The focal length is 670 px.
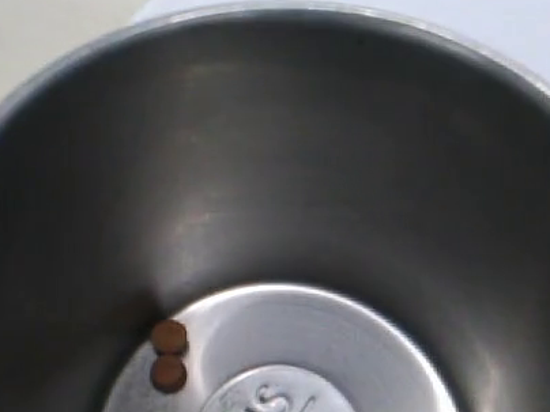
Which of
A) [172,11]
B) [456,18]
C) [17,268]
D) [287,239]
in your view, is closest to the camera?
[17,268]

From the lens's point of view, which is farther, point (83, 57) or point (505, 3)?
point (505, 3)

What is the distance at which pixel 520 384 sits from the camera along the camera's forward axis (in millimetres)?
101

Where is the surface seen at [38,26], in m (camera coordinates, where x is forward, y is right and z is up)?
(0.412, -0.148, 0.112)

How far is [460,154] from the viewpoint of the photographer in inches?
4.08

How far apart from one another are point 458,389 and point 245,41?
0.216ft

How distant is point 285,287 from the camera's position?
0.385 ft

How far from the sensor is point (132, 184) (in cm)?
10.9

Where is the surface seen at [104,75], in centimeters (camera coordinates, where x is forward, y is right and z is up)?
(9.6, -2.5, 1.9)

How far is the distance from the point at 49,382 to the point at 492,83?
76 mm

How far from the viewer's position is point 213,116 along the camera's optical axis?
0.360ft

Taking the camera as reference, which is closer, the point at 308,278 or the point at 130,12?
the point at 308,278

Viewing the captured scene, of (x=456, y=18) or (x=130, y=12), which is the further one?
(x=130, y=12)

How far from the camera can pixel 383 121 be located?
108mm

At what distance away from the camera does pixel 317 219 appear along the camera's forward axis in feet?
0.400

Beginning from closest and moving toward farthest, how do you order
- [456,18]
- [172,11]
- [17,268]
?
[17,268] < [456,18] < [172,11]

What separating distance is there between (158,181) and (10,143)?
0.096 ft

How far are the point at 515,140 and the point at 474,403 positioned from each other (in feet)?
0.140

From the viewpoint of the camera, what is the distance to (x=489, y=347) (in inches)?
4.25

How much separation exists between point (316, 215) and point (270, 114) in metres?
0.022

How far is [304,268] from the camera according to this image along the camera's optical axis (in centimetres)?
12.6

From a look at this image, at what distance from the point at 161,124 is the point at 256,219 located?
0.027m

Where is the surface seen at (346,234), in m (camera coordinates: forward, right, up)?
(0.121, 0.013, -0.005)
